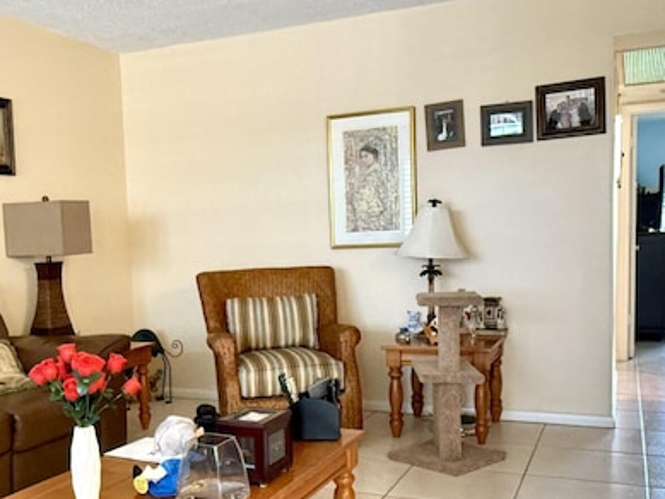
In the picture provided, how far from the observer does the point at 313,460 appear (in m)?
2.30

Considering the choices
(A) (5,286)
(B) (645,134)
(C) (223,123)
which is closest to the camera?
(A) (5,286)

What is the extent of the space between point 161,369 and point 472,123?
2627 mm

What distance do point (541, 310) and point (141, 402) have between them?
7.87 ft

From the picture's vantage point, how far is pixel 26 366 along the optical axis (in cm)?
340

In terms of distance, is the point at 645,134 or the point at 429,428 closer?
the point at 429,428

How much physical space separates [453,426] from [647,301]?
15.9 feet

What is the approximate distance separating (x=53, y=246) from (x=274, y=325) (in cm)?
132

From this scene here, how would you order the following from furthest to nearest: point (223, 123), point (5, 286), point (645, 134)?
1. point (645, 134)
2. point (223, 123)
3. point (5, 286)

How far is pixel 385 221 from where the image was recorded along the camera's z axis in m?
4.59

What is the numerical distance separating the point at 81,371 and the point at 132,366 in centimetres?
213

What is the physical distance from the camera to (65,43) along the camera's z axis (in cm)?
462

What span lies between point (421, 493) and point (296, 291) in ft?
5.51

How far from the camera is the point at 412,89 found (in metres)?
4.51

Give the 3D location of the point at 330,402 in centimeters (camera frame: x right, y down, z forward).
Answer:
(-1, 55, 258)

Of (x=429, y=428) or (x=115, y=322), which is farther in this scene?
(x=115, y=322)

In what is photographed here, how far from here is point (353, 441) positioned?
2.56m

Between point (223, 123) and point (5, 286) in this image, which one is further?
point (223, 123)

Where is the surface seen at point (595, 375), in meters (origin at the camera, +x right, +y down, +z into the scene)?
(1.47, 0.71, 4.22)

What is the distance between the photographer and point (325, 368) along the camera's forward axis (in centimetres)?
387

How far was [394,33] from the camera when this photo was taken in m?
4.52

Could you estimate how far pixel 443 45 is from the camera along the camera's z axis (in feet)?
14.6

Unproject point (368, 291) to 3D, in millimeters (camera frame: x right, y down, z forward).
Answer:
(221, 270, 4642)
